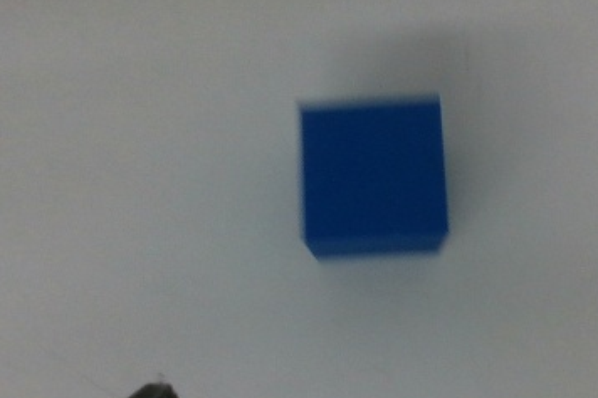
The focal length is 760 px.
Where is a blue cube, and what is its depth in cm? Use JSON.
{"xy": [373, 178], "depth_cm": 24.6}
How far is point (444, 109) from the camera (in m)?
0.31
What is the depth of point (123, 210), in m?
0.30
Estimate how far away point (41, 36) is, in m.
0.31
